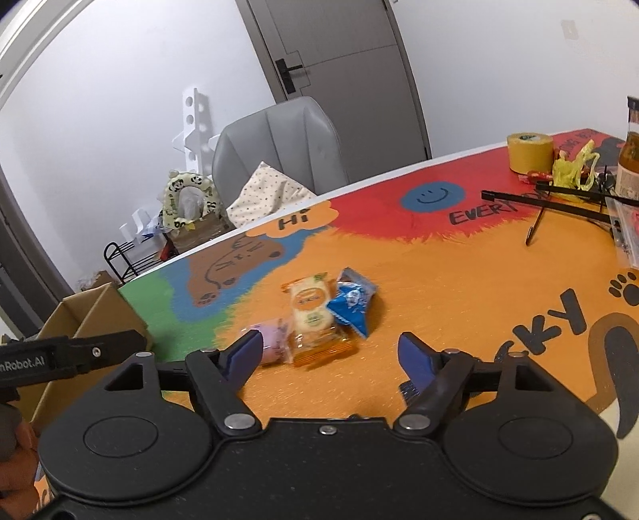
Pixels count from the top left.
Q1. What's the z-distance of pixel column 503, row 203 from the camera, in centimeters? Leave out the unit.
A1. 34

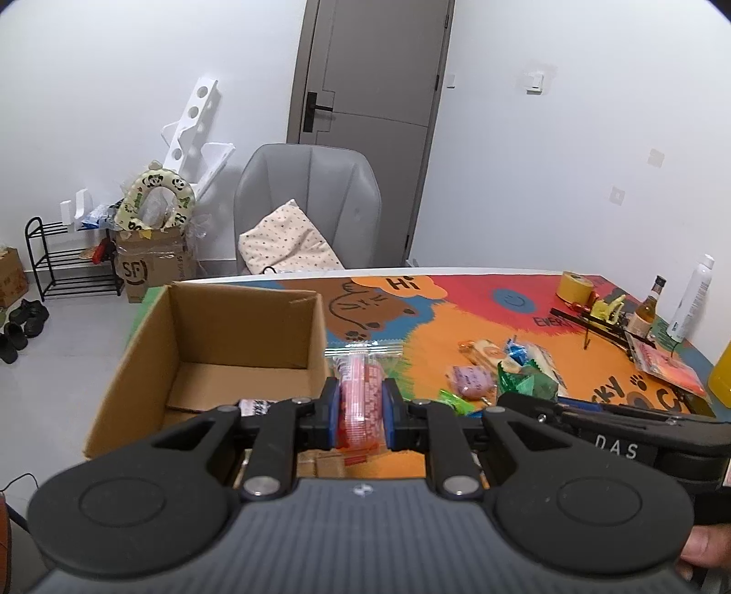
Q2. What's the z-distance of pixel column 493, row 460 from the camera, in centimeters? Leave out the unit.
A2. 8

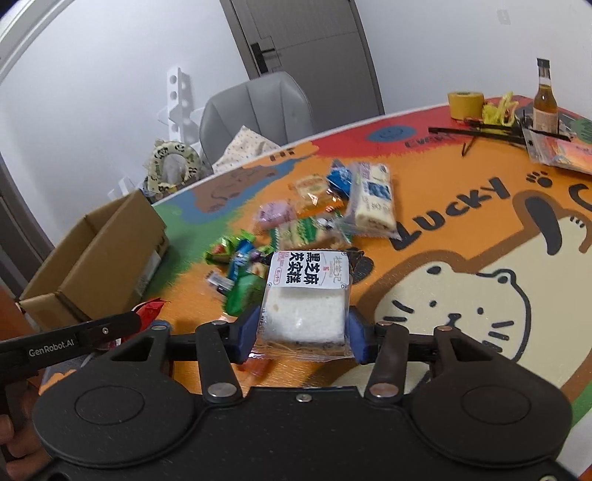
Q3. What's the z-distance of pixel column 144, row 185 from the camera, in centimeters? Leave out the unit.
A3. 169

